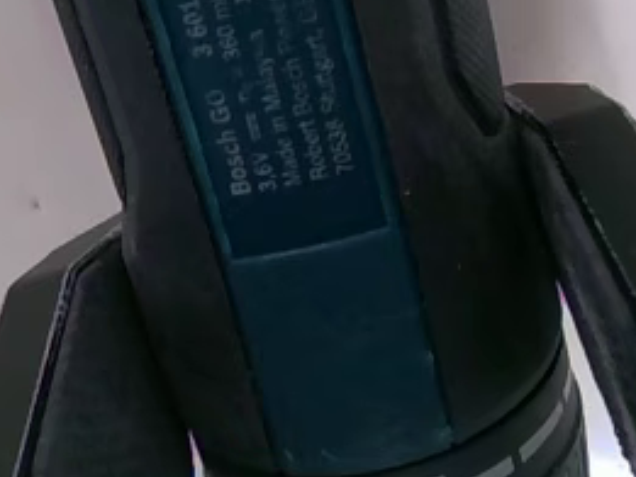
Prompt: Depth-wise, which is further back, the surface at 130,259 or the surface at 598,32? Reply in plain English.
Response: The surface at 598,32 is deeper.

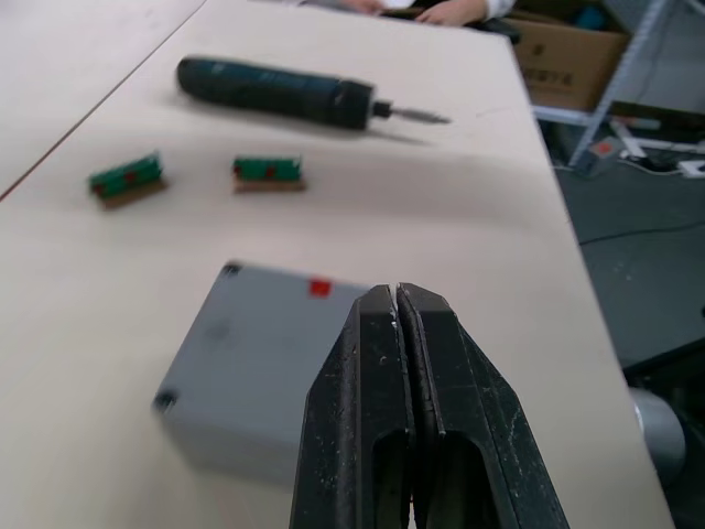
Prompt: Depth-wise, which is further back, the surface at 420,111 or the surface at 582,291? Reply in plain English.
Response: The surface at 420,111 is deeper.

